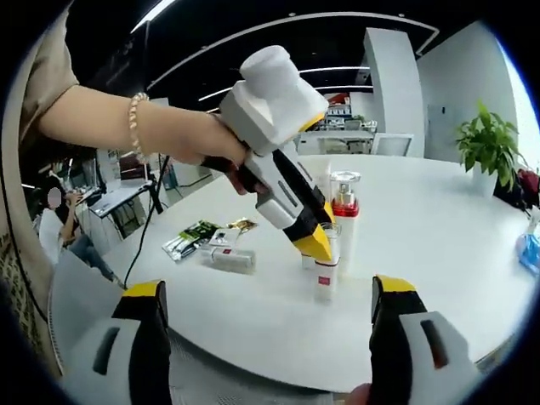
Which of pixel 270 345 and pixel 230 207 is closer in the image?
pixel 270 345

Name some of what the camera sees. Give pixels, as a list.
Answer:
- white table [440,245]
- plant [485,143]

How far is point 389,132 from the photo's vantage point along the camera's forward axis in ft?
6.43

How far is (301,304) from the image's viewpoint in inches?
8.91

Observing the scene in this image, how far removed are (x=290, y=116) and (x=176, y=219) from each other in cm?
57.2

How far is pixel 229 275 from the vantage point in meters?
0.30

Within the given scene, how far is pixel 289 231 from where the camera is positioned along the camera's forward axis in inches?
6.28

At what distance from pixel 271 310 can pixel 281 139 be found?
0.738ft

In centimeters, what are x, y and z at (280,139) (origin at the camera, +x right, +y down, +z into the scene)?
(0.7, -4.4, 12.1)

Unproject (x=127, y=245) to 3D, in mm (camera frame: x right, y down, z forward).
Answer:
(-459, 138, 429)

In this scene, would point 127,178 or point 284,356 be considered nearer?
point 284,356

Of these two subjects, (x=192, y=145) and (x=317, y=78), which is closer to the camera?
(x=192, y=145)

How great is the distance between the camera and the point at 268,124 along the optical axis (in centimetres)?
11.4

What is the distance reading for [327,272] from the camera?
0.19 m

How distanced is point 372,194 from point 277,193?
484 mm

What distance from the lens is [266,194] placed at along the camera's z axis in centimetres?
14.5

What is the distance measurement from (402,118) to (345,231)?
2.63 meters

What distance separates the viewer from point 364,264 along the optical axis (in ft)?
0.88
